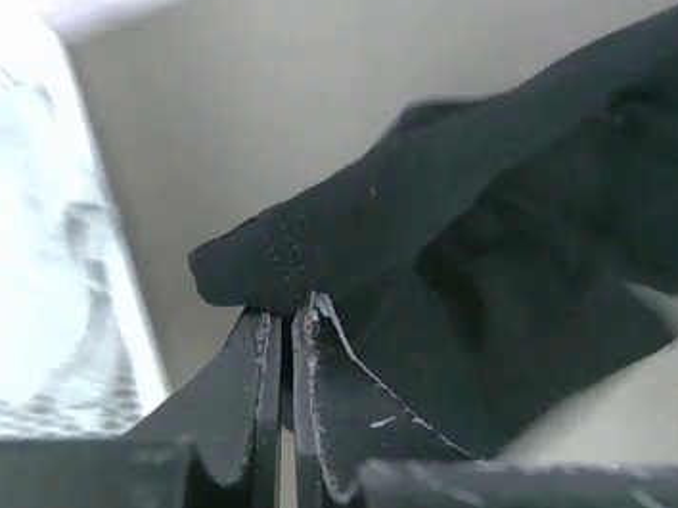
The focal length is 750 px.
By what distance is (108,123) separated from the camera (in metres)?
0.616

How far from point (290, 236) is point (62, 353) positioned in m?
0.462

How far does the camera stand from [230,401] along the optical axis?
0.300 feet

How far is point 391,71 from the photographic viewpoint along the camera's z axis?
0.616 meters

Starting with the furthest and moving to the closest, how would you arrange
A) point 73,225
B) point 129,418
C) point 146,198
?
point 146,198
point 129,418
point 73,225

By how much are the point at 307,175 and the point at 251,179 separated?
45 millimetres

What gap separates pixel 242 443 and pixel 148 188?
54.9cm

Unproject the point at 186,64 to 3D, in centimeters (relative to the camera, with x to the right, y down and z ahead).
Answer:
(-13.1, -16.2, 62.6)

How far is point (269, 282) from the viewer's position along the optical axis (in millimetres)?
137

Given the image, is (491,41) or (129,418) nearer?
(129,418)

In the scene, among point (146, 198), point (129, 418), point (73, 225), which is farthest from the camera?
point (146, 198)

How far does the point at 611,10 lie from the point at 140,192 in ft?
1.359

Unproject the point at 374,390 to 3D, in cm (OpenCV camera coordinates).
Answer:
(0.4, 1.7, 9.7)

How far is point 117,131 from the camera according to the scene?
0.614 metres

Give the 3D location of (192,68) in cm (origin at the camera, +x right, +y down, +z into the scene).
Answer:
(-12.5, -15.9, 62.5)

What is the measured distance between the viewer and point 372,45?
0.622m

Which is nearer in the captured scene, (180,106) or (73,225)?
(73,225)

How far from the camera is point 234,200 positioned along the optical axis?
0.596 m

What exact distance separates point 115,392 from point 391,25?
36.8 centimetres

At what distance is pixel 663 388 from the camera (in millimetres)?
550

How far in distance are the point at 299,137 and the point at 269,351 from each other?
0.508 meters

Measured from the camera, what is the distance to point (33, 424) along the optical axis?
21.67 inches

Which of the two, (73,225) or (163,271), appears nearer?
(73,225)
